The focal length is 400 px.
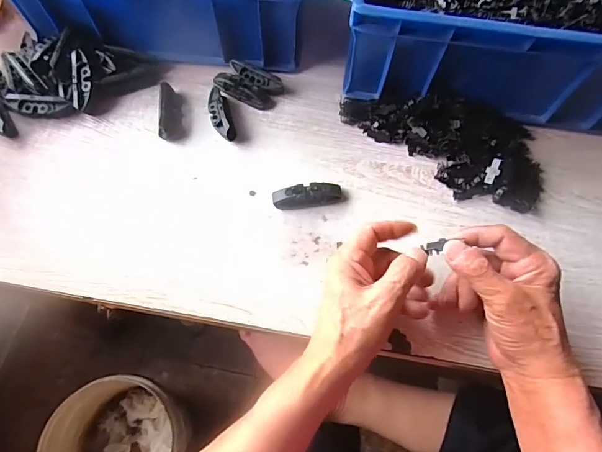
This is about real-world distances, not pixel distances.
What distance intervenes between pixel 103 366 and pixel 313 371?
107.6cm

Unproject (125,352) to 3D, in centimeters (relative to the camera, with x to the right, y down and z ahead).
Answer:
(-49.0, 35.2, 111.6)

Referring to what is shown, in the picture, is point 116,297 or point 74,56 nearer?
point 116,297

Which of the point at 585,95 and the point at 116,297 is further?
the point at 585,95

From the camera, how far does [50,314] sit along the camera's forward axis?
107.6 cm

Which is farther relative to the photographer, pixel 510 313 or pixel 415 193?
pixel 415 193

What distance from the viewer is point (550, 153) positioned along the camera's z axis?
18.15 inches

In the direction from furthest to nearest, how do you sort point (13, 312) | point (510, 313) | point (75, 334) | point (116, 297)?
point (75, 334) → point (13, 312) → point (116, 297) → point (510, 313)

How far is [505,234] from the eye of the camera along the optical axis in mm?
331

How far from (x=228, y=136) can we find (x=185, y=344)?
0.791 meters

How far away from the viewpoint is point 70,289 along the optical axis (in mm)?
384

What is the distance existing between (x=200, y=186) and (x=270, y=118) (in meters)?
0.118

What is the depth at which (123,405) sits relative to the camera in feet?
3.145

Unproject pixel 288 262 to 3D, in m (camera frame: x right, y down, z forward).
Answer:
(-0.012, 0.037, 0.406)

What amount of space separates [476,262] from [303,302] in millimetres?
163

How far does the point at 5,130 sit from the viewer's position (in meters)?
0.442

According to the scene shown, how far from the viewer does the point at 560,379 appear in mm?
297

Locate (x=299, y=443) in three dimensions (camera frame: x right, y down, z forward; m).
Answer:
(-0.001, 0.169, 0.312)

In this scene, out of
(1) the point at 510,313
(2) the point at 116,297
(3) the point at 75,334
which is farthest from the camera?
(3) the point at 75,334

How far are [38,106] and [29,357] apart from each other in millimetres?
871

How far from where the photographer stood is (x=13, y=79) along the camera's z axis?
45.7 centimetres

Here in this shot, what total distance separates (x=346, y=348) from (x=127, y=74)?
0.405 m

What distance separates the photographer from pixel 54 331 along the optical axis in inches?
42.67
